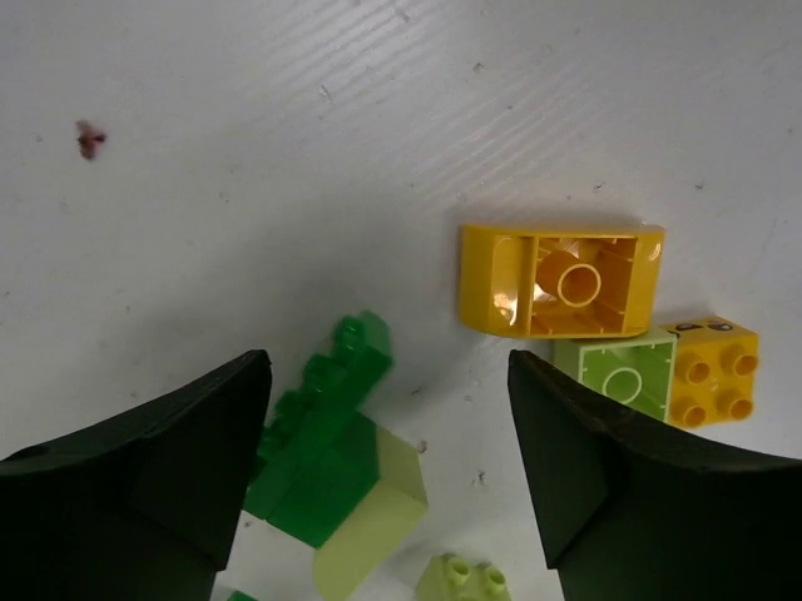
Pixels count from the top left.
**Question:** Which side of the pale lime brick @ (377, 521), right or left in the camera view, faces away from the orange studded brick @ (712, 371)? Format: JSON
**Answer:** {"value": "left"}

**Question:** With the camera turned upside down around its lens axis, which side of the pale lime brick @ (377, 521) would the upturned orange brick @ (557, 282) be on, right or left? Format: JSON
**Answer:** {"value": "left"}

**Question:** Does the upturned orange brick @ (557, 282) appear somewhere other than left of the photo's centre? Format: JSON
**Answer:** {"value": "yes"}

